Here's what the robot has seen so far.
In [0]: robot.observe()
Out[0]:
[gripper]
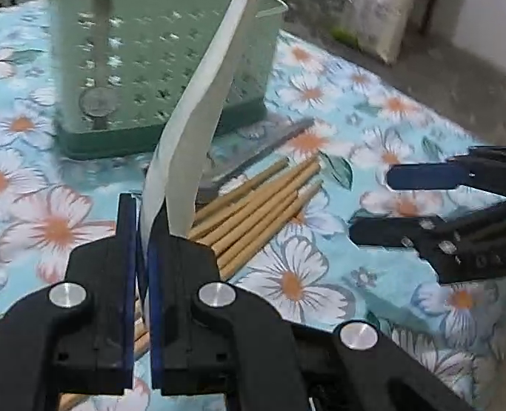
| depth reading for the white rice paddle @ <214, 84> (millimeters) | 127 |
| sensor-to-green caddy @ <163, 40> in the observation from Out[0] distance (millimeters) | 283 |
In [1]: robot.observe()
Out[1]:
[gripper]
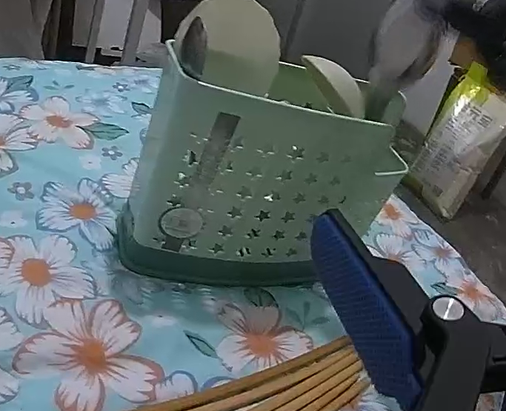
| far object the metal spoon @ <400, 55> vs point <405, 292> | metal spoon @ <400, 55> |
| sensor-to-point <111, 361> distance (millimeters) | 227 |
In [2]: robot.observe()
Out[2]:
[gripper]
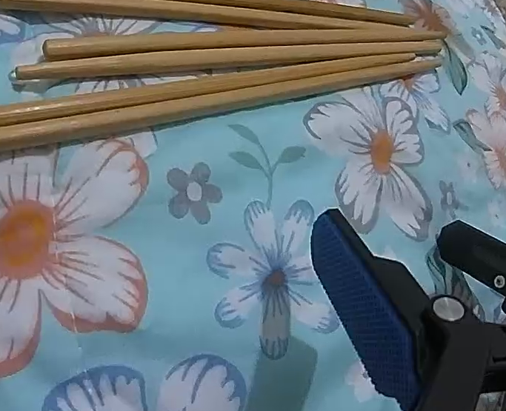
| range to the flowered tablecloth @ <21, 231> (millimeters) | 107 |
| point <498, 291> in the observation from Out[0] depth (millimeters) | 285 |
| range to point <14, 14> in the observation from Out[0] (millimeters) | 426 |
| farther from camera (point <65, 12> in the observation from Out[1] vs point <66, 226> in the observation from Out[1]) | point <65, 12> in the observation from Out[1] |
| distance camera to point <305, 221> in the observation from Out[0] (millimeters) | 314 |
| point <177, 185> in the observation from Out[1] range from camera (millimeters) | 258 |
